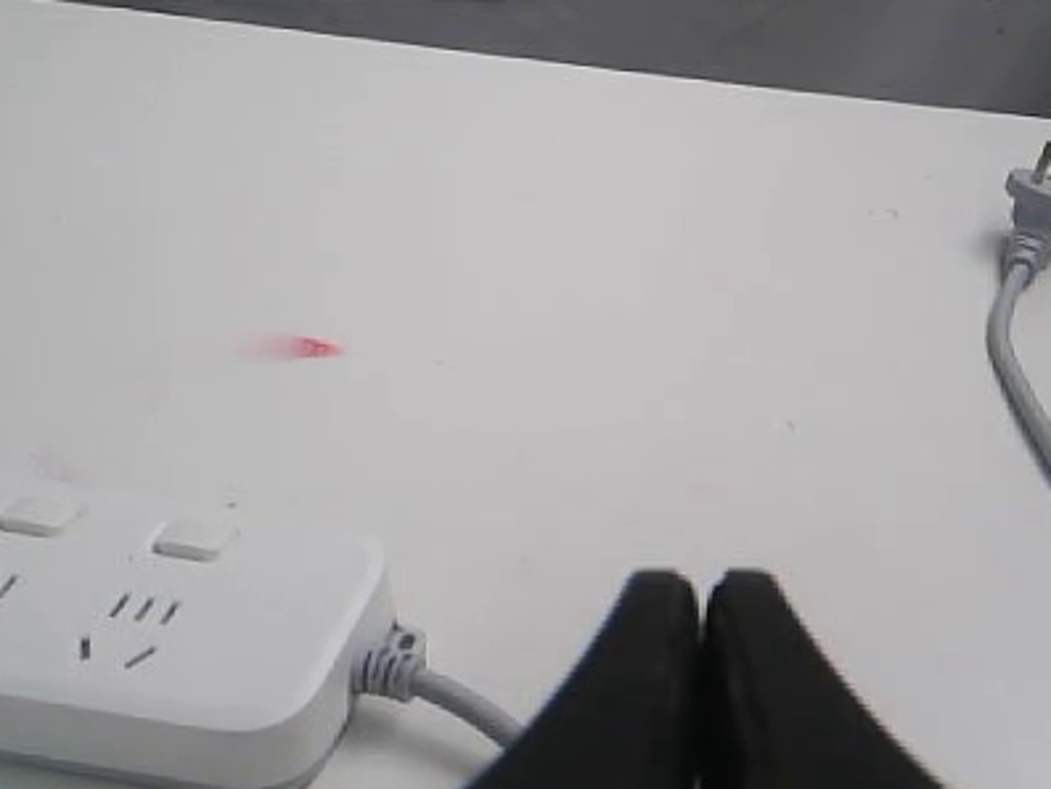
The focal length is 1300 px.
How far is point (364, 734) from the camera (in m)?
0.32
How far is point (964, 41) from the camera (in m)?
1.20
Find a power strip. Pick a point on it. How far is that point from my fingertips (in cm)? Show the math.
Where the fingertips would meet: pixel (699, 733), depth ~ 12.0 cm
Power strip: pixel (117, 634), depth ~ 30.0 cm
Forward = object depth - fingertip depth = 30.0 - 12.0 = 18.0 cm
Right of the fingertips ~ -13.1 cm
Down from the fingertips ~ 2.7 cm
Distance = sqrt(forward**2 + right**2 + down**2) = sqrt(18.0**2 + (-13.1)**2 + 2.7**2) = 22.4 cm
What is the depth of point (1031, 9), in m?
1.17
